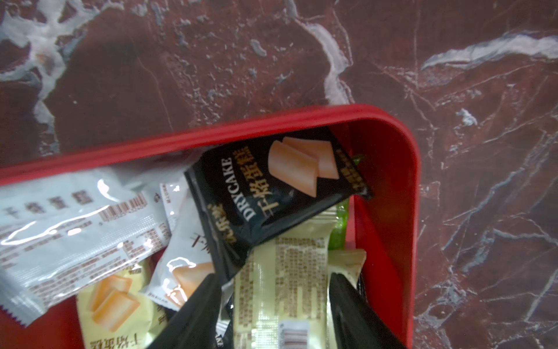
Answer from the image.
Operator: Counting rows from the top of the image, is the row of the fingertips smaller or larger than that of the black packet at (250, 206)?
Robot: Larger.
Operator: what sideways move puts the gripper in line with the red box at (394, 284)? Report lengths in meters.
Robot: 0.057 meters right.
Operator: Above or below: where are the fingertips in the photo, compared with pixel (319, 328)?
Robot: Above.
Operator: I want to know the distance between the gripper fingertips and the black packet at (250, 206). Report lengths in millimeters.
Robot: 43 millimeters.
